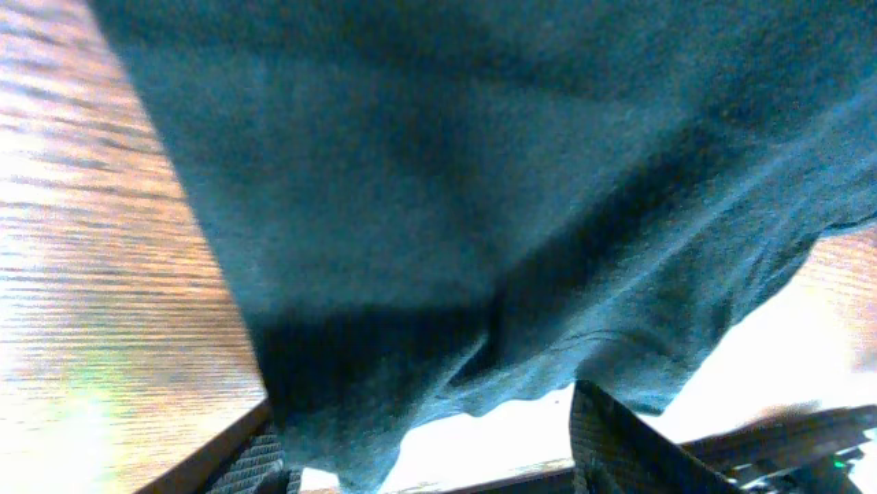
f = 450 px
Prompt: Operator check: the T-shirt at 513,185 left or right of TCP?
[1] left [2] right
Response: [2] right

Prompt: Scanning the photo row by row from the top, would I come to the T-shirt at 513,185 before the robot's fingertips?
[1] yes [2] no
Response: [1] yes

